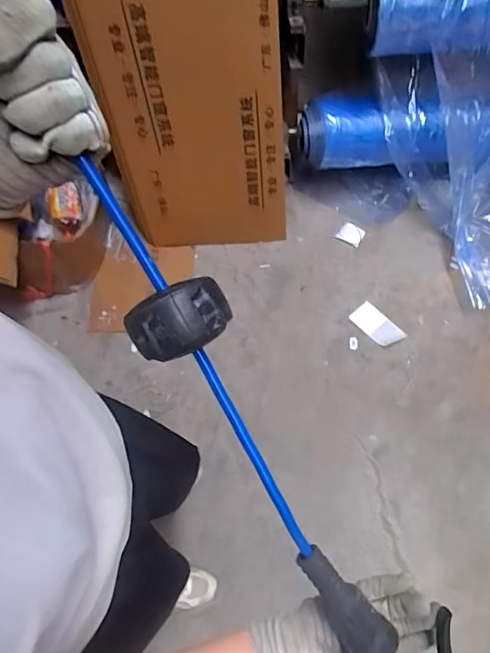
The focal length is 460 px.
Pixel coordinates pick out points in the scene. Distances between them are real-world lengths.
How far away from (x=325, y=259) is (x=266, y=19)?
0.737 metres

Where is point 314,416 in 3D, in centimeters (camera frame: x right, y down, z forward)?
(23.2, 29.7, 144.6)

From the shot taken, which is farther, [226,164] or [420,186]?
[420,186]

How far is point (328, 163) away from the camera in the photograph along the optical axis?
1.764 metres

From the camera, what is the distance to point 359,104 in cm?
161.9

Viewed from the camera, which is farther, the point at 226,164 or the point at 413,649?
the point at 226,164

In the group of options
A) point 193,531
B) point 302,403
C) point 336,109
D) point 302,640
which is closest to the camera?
point 302,640

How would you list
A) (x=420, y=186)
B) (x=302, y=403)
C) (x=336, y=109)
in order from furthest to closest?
(x=420, y=186) → (x=336, y=109) → (x=302, y=403)

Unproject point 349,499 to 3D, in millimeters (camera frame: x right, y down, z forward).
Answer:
(324, 532, 1316)

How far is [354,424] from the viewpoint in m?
1.420

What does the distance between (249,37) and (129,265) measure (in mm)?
826

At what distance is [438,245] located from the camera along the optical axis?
5.750 feet

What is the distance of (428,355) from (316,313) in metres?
0.421

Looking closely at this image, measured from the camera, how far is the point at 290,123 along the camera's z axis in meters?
1.723

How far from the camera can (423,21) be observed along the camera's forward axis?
1333 mm

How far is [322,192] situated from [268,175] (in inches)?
14.58

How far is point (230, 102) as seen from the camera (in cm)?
144.1

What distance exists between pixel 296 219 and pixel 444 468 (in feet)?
3.546

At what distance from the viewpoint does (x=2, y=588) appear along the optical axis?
0.826 ft

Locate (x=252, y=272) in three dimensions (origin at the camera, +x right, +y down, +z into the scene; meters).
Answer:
(0.045, -0.185, 1.742)

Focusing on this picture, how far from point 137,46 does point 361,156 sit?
0.801 metres

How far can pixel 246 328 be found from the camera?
1604 mm
